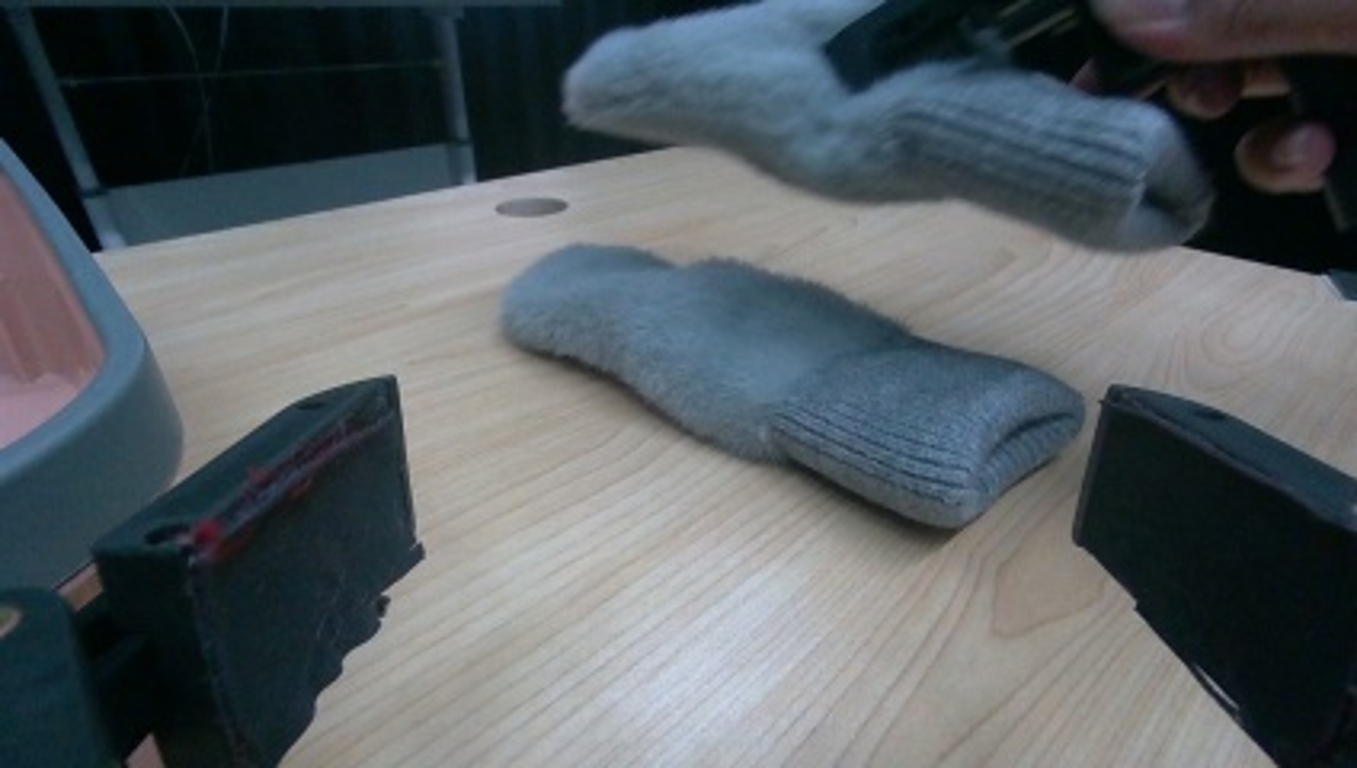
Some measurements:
### Estimate the actual length of the grey fuzzy mitten at [798, 379].
~21.3 cm

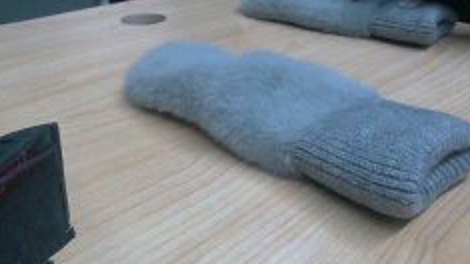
### Estimate the actual length of the grey cloth at [297, 119].
~20.9 cm

